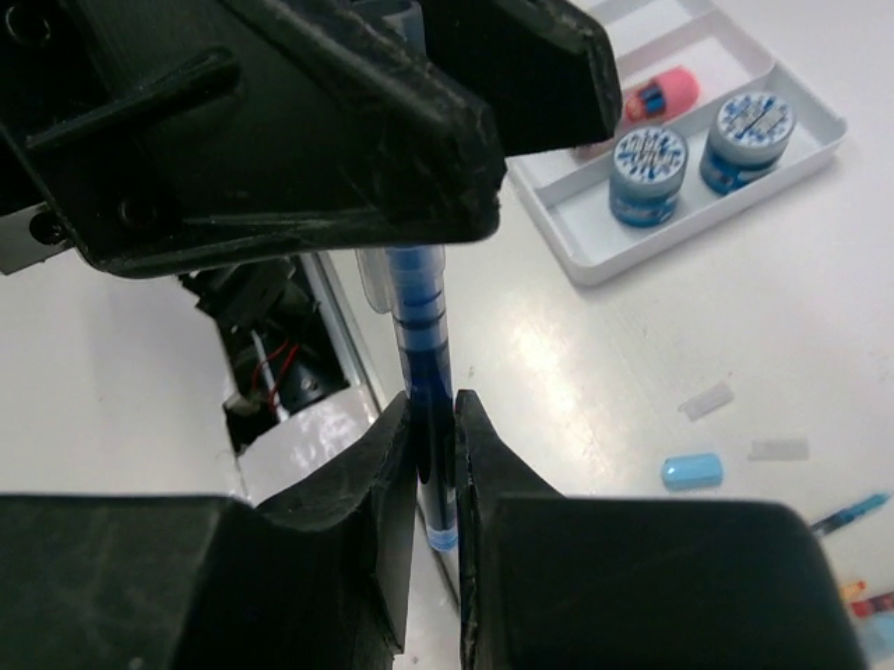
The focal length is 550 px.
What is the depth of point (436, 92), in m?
0.07
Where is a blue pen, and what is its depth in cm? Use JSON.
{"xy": [848, 515], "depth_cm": 40.2}
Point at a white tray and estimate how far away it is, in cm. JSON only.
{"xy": [657, 35], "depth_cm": 59.7}
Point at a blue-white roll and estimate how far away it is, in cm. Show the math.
Pixel: (650, 157)
Edges: (637, 227), (655, 126)
Span in pixels = sqrt((655 - 637)**2 + (227 - 126)**2) = 103 px
Physical span ~ 8.8 cm
Distance from the camera = focal length * physical span / span in pixels = 550 * 8.8 / 103 = 47.0 cm
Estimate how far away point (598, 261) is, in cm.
47.8
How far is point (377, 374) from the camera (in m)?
0.53
